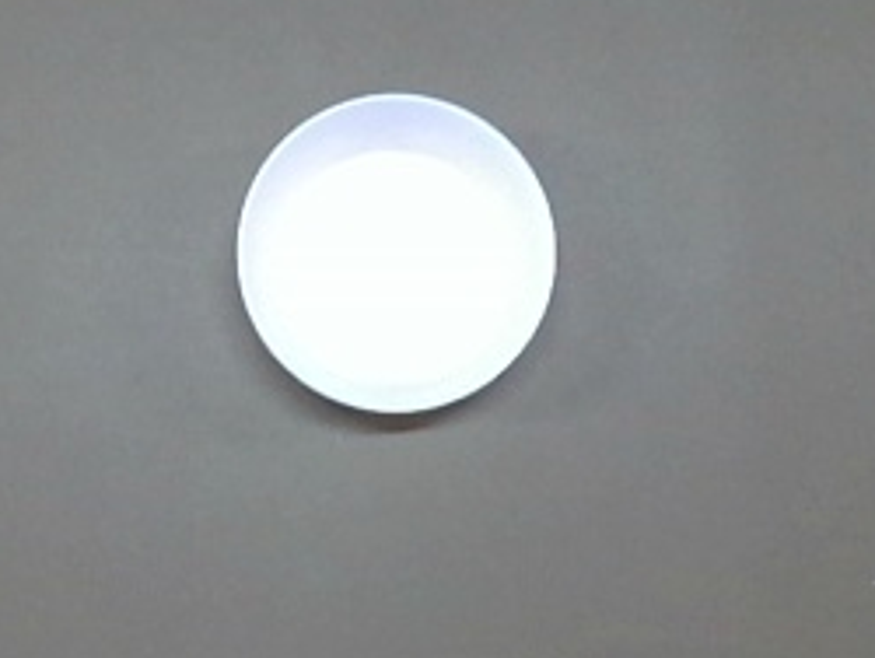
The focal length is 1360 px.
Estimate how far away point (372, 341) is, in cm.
54.6
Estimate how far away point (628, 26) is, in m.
0.547
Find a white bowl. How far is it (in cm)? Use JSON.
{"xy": [397, 229], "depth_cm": 54.5}
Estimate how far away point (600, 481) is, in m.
0.556
